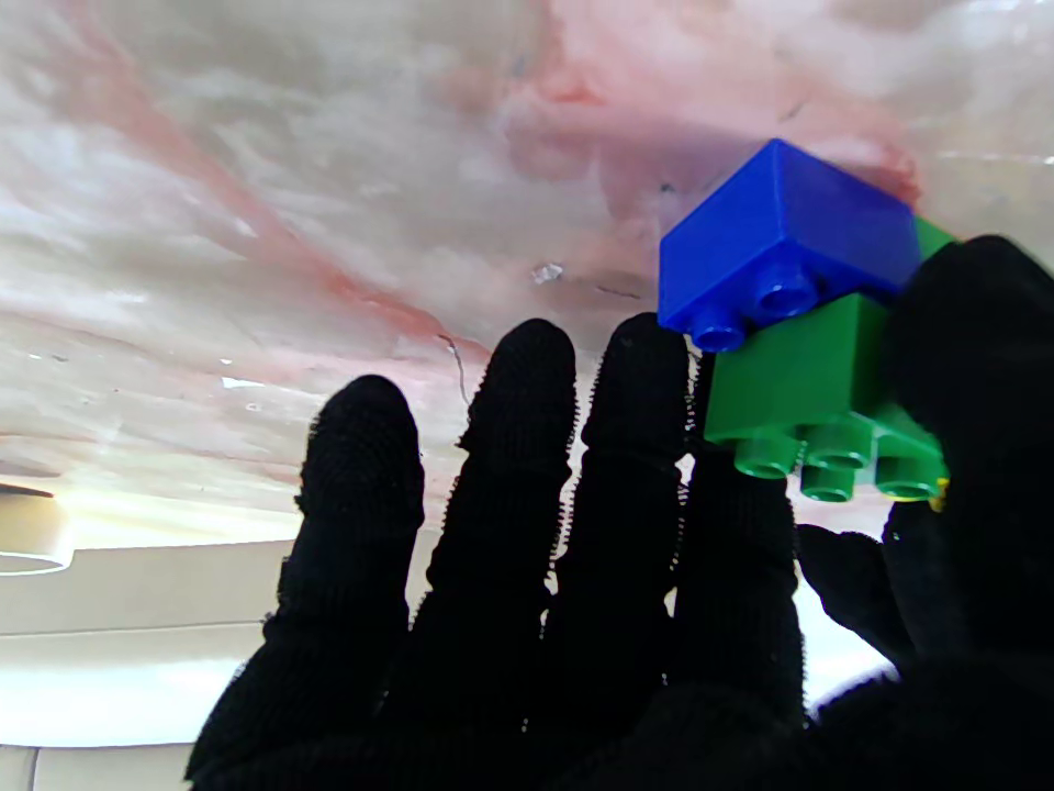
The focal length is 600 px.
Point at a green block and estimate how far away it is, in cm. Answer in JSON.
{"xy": [806, 415], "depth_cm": 8.8}
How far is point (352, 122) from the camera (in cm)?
9.6
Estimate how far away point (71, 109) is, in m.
0.10
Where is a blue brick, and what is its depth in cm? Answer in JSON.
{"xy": [797, 237], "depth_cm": 8.3}
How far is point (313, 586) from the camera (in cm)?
9.6
